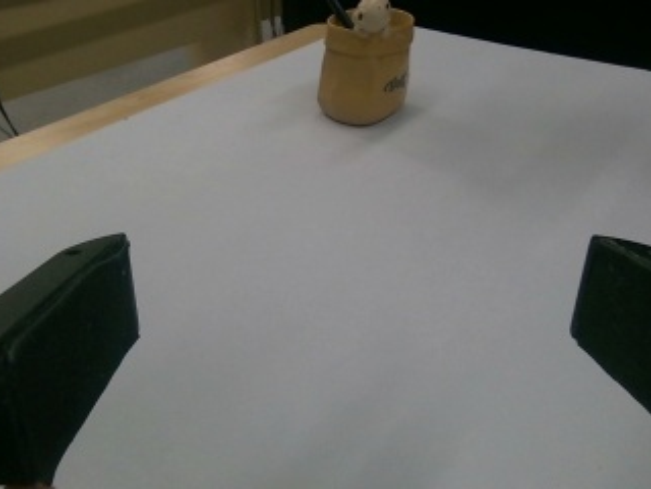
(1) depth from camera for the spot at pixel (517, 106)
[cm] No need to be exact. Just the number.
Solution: 41
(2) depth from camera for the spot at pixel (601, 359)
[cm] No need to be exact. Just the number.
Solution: 9
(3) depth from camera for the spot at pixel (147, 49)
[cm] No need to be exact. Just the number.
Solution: 153
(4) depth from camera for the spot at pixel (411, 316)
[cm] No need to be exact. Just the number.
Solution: 23
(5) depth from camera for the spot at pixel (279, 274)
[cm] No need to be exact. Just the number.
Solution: 26
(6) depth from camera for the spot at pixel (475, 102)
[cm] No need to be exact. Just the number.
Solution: 42
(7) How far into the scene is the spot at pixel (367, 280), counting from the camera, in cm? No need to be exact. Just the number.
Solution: 25
